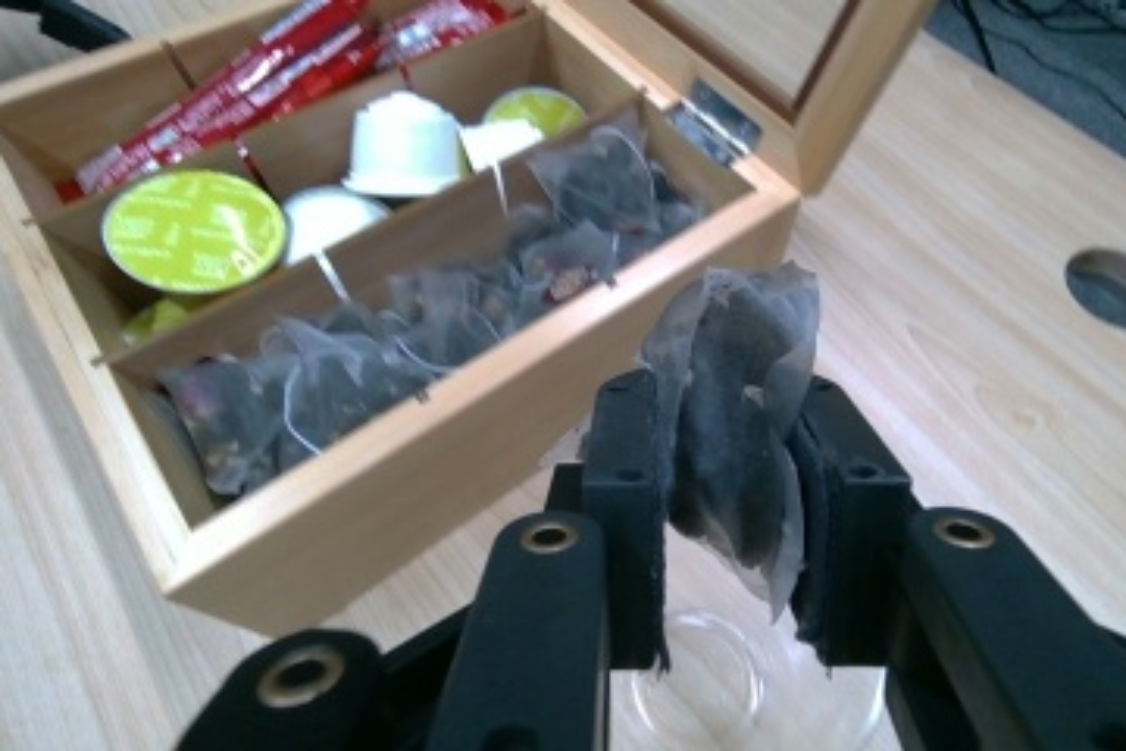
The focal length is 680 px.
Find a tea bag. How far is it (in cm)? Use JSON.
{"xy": [745, 398], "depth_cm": 9.0}
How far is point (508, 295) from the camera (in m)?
0.251
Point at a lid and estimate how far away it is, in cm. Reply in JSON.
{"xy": [195, 223], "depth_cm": 23.3}
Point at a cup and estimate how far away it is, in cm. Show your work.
Location: (405, 132)
Opposite edges: (351, 143), (458, 143)
Size in the image = 458 − 351 = 107 px
Real size ≈ 4.0 cm
Depth = focal length × real size ÷ size in the image = 680 × 4.0 ÷ 107 = 25.4 cm
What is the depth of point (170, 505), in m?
0.179
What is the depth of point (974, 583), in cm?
6.2
